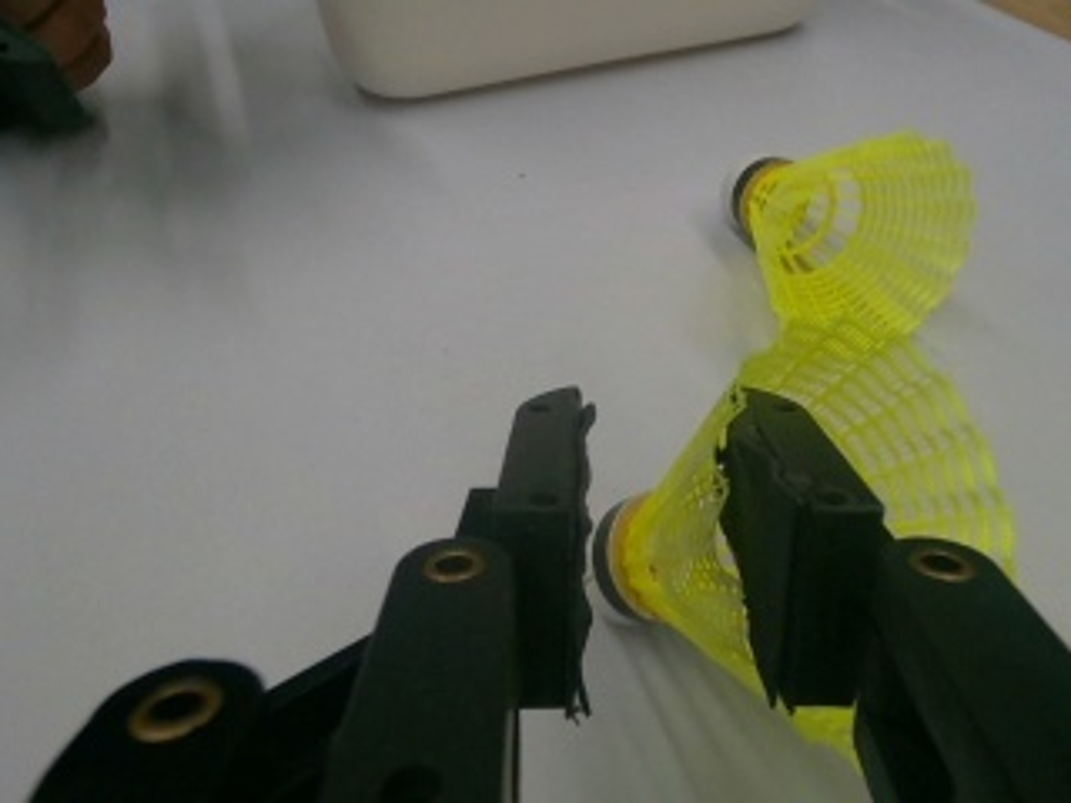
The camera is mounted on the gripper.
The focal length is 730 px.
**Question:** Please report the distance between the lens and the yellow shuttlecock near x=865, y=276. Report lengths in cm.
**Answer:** Somewhere near 22.8 centimeters.

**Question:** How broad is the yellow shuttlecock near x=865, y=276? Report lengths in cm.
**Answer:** Somewhere near 6.1 centimeters.

